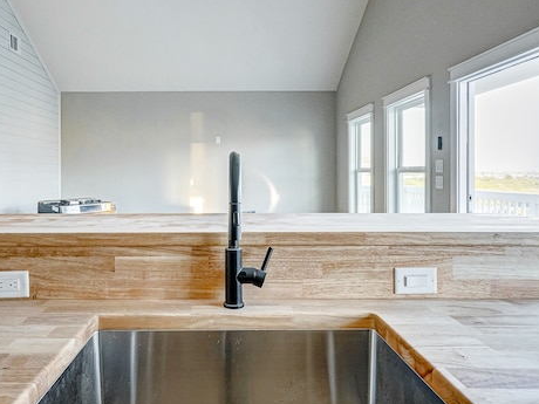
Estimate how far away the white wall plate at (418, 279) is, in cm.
101.0
